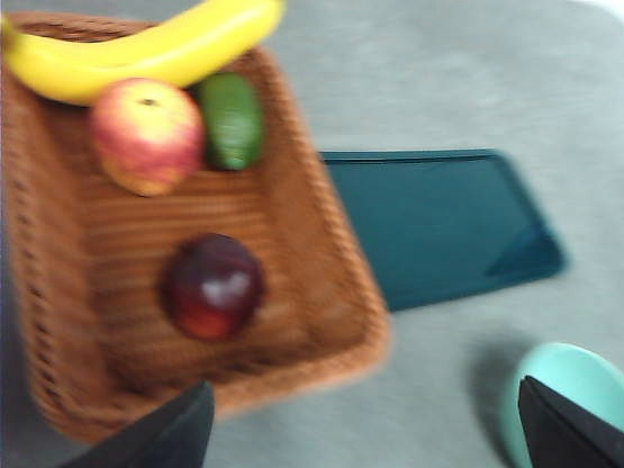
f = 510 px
What's the approach distance from the fingertips to the banana in millimetres?
277 millimeters.
Does the TCP fall short of the green fruit after 400 millimeters along its heading? (Y/N)
N.
Is the woven basket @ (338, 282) positioned to the left or right of the gripper in this frame?
Hmm, left.
gripper-frame offset to the apple in millimetres?
138 millimeters to the left, 38 millimeters up and 222 millimeters forward, relative to the hand.
Side of the plum with respect to the end effector: left or right?
Left!
Are you pointing at the green fruit closely enough that the miss is under 46 millimeters? (Y/N)
N.
The woven basket — how far ahead of the fingertips along the approach axis in millimetres?
That'd be 221 millimeters.
